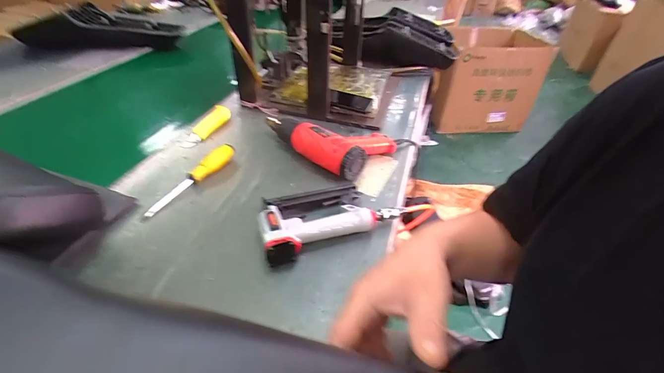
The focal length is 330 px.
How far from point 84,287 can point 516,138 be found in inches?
102.35

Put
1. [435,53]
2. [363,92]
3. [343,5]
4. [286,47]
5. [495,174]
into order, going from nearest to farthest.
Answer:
1. [363,92]
2. [286,47]
3. [435,53]
4. [343,5]
5. [495,174]

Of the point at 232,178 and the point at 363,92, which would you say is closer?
the point at 232,178

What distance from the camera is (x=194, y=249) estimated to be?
0.523 m

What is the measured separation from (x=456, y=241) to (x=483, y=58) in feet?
6.222

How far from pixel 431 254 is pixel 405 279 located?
0.045m

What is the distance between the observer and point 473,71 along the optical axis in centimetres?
189.0

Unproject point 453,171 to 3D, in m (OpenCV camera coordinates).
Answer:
(0.769, -0.092, 2.077)

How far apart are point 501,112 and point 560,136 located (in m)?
2.086

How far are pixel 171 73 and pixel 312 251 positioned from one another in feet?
3.561

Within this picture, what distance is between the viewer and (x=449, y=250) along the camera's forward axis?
1.048 ft

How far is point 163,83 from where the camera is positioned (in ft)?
4.184

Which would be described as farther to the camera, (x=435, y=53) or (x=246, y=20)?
(x=435, y=53)

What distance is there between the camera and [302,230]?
1.717 ft

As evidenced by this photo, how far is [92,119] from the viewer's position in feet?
3.814

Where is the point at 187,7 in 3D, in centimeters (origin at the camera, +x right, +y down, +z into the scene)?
(-68.0, -84.2, 154.7)

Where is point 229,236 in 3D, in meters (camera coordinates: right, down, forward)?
(-0.170, 0.083, 0.544)

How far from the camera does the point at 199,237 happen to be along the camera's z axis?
55.4 cm

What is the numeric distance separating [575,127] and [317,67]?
715mm

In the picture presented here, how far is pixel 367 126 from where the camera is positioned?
84.3 cm

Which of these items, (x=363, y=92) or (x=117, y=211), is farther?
(x=363, y=92)

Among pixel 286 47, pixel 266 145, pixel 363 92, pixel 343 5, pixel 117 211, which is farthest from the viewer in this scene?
pixel 343 5

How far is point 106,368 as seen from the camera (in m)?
0.160
